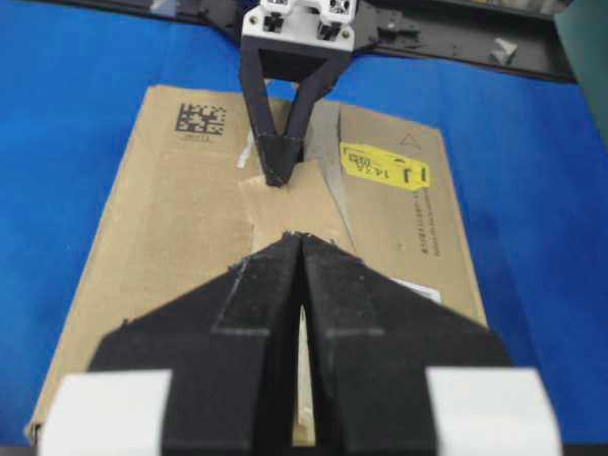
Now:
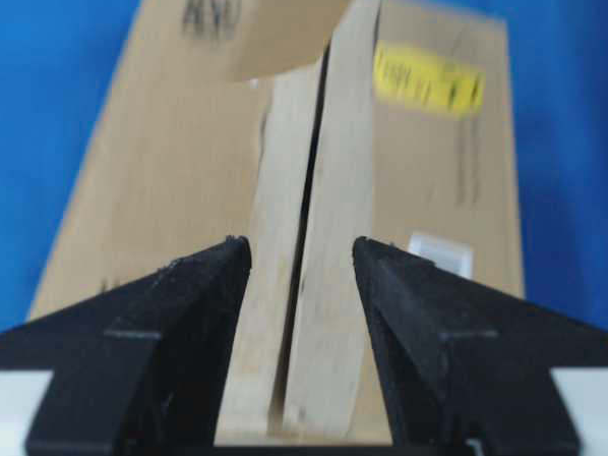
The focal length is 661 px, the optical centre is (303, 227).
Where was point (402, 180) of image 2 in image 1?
[372, 237]
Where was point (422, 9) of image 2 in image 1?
[374, 115]
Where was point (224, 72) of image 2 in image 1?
[215, 161]
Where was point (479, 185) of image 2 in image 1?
[437, 240]
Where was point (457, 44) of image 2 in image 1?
[405, 139]
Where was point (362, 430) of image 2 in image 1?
hidden
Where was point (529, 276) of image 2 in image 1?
hidden
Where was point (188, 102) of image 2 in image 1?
[186, 183]
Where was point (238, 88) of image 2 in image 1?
[228, 172]
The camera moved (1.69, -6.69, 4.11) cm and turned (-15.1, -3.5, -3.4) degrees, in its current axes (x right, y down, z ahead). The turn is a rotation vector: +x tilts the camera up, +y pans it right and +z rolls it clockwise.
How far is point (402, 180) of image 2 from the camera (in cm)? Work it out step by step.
Same point in image 1: (372, 237)
Lens distortion: small
Without the rotation = (372, 237) rotated by (15.1, 3.5, 3.4) degrees = (421, 64)
Shift in y = 64 - 180 = -116 px
Pixels from centre = 64 - 227 = -163 px
Depth = (focal length · move down - pixels from centre · move ahead) / shift = (661 · (-6.69) - (-163) · 4.11) / (-116) = (-4422.09 - (-669.93)) / (-116) = -3752.16 / (-116) = 32.3 cm
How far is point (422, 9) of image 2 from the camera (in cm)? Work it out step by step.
Same point in image 1: (374, 115)
Lens distortion: small
Without the rotation = (374, 115) rotated by (15.1, 3.5, 3.4) degrees = (436, -73)
Shift in y = -73 - 9 = -82 px
Pixels from centre = -73 - 227 = -300 px
Depth = (focal length · move down - pixels from centre · move ahead) / shift = (661 · (-6.69) - (-300) · 4.11) / (-82) = (-4422.09 - (-1233)) / (-82) = -3189.09 / (-82) = 38.9 cm
